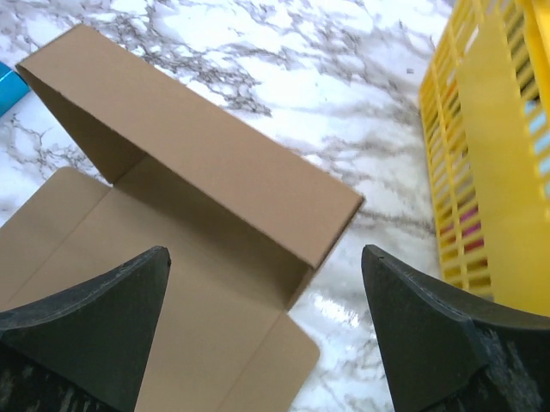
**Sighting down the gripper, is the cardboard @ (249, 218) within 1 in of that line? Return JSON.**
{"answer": false}

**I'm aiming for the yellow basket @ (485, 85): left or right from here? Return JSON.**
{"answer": "right"}

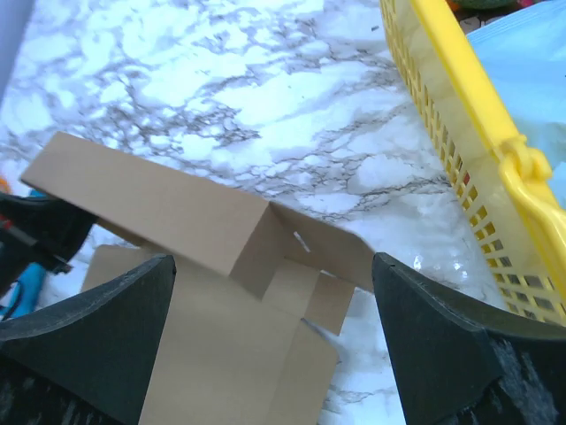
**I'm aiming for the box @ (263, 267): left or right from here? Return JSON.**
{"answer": "left"}

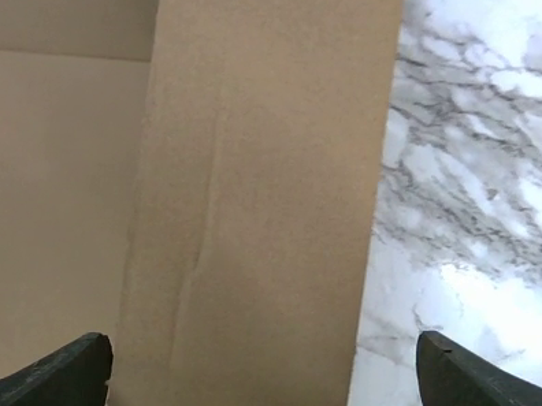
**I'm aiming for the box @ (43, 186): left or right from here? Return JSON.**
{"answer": "left"}

